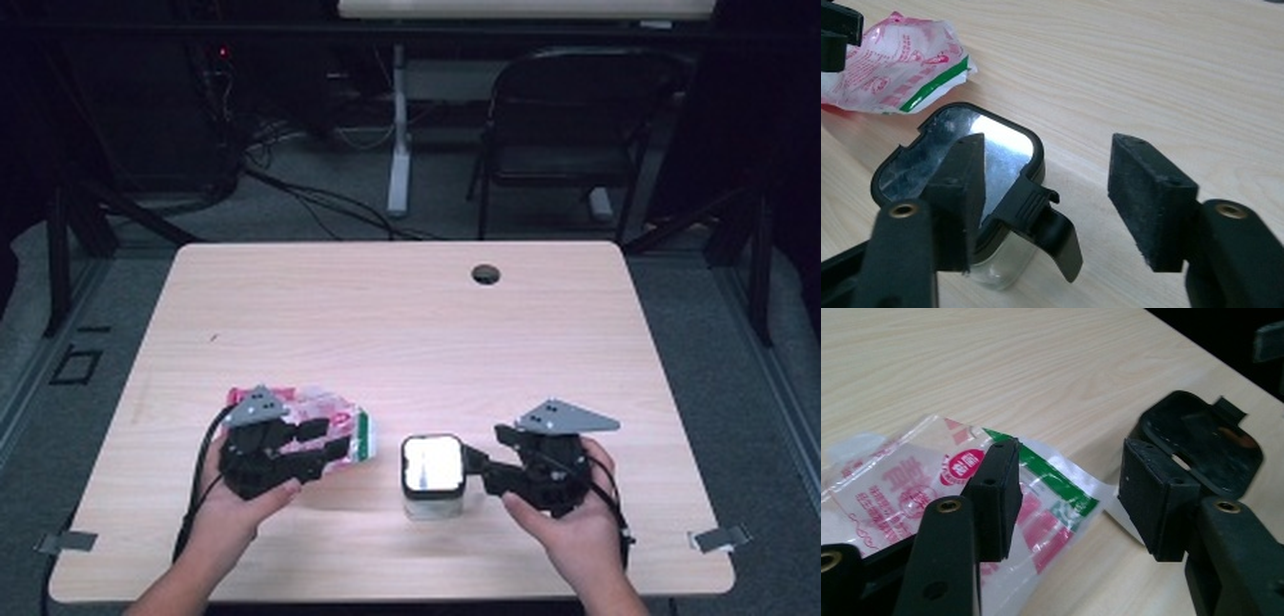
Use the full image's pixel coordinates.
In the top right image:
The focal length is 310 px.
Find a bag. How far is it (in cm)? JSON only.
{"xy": [892, 67], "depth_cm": 28.1}
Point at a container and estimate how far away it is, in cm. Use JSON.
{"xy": [1004, 148], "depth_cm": 15.9}
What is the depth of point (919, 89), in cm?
23.5
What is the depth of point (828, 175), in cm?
27.4
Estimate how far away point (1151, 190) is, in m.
0.075
